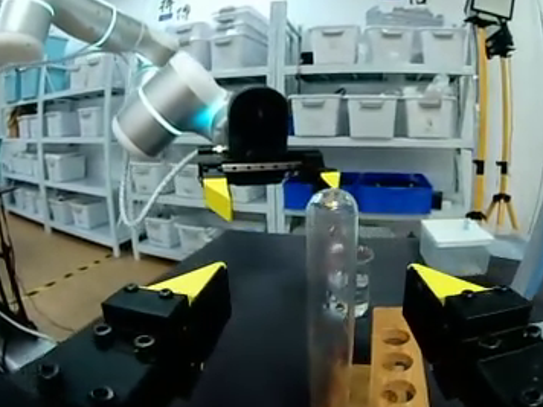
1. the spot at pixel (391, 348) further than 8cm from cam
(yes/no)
yes
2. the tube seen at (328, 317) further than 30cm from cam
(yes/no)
no
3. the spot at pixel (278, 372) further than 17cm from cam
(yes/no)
yes
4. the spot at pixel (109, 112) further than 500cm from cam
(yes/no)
no
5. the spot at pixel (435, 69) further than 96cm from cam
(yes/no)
yes
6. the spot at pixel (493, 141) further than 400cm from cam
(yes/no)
no
